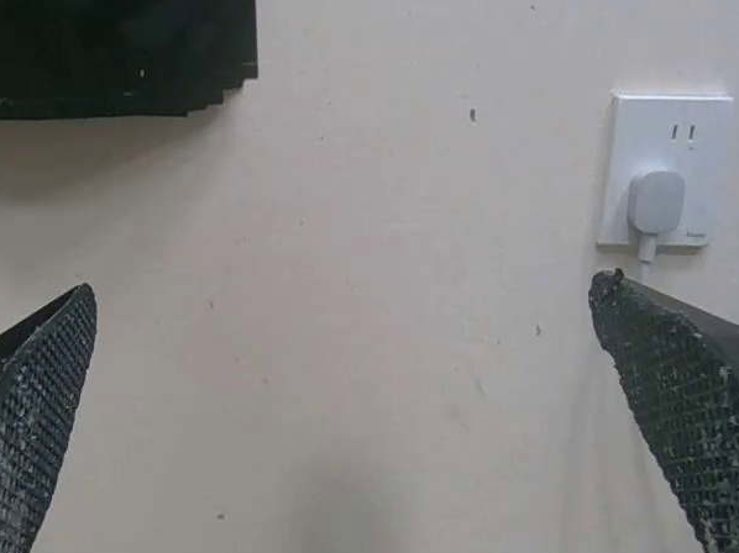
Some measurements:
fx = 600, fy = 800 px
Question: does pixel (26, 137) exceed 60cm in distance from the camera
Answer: no

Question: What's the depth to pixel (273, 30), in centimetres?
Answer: 44.3cm

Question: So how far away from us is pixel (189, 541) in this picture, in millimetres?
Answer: 540mm

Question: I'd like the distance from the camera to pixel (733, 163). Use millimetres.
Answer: 504mm

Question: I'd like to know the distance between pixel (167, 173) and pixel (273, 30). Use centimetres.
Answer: 11.8cm

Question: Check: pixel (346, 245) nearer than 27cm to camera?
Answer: no

